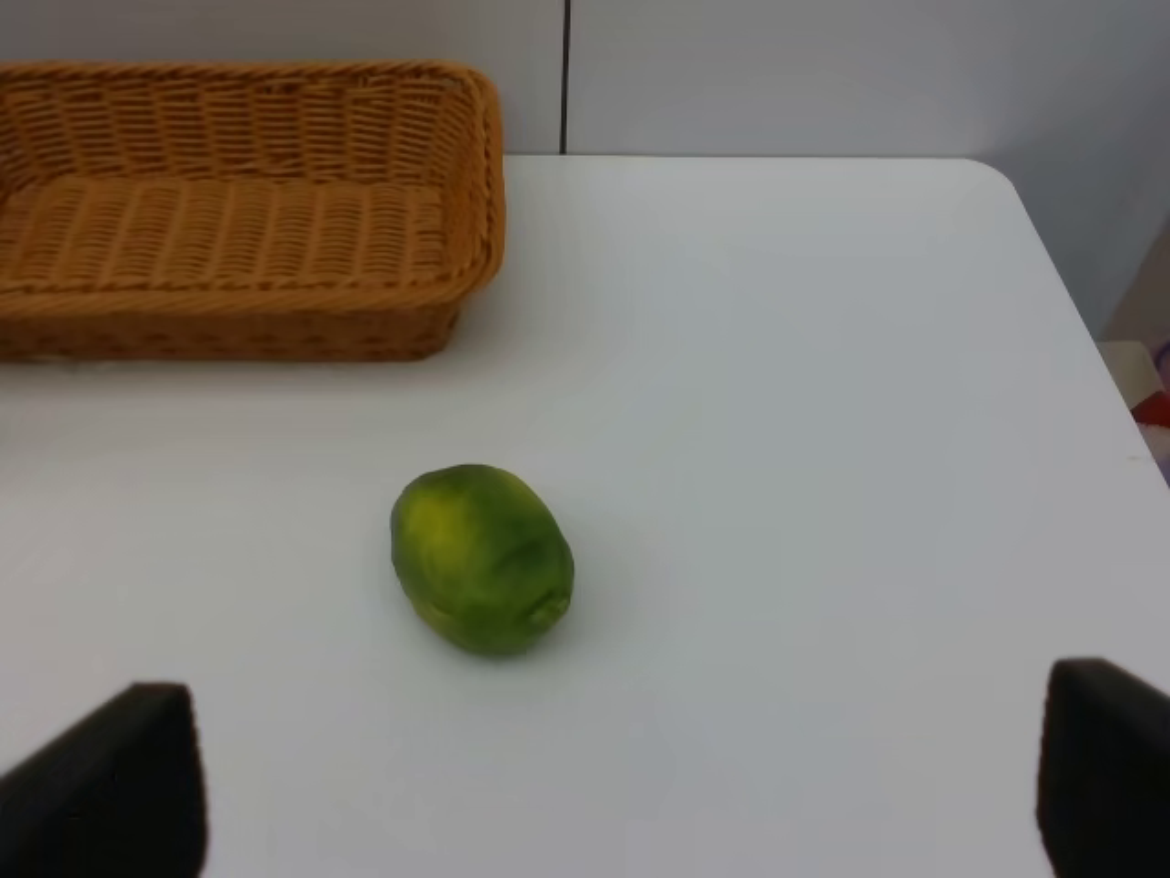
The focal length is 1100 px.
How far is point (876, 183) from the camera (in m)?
0.678
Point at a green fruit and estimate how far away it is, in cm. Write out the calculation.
Position in the image: (483, 558)
Edge pixels: (417, 479), (542, 635)
Span in the image = √((542 − 417)² + (635 − 479)²) = 200 px
Real span ≈ 7.8 cm
Depth = focal length × real span / span in the image = 1100 × 7.8 / 200 = 42.9 cm
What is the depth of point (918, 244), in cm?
63.4
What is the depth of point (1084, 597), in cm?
45.7
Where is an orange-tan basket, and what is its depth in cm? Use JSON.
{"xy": [220, 231], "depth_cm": 59.3}
